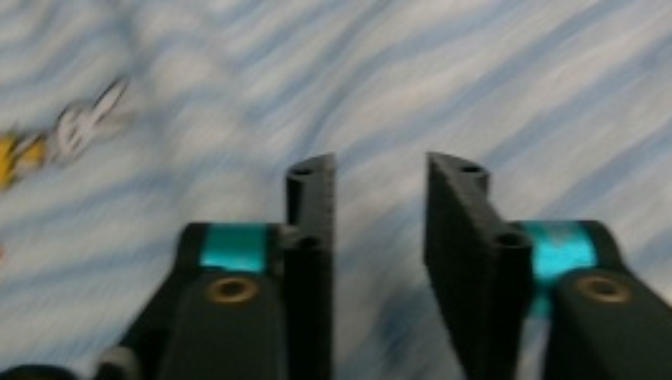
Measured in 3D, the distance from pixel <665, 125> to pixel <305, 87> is 10.5 centimeters.
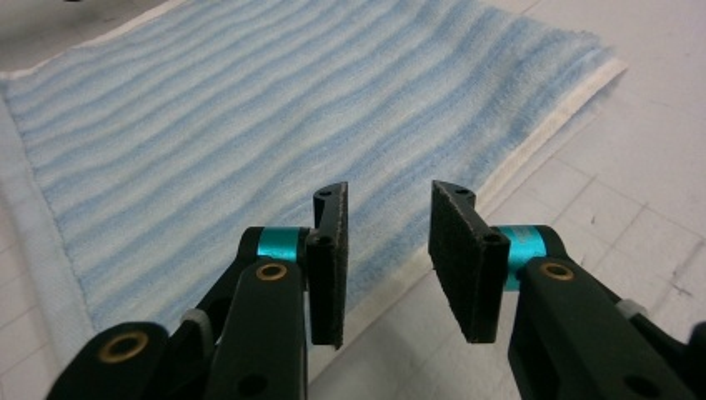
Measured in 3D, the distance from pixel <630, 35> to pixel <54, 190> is 30.9 centimeters.
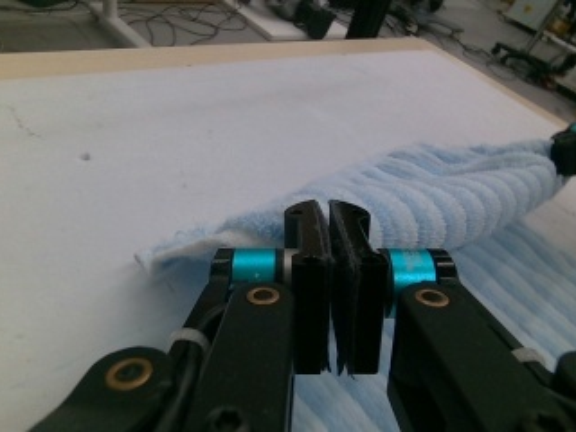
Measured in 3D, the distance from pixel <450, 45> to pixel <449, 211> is 337.3 centimeters.
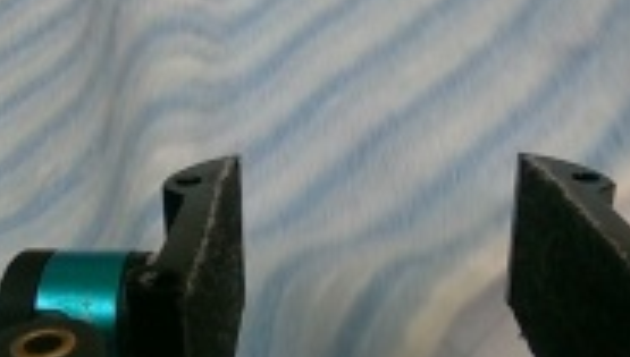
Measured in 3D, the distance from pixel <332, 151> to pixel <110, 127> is 5.5 centimeters.
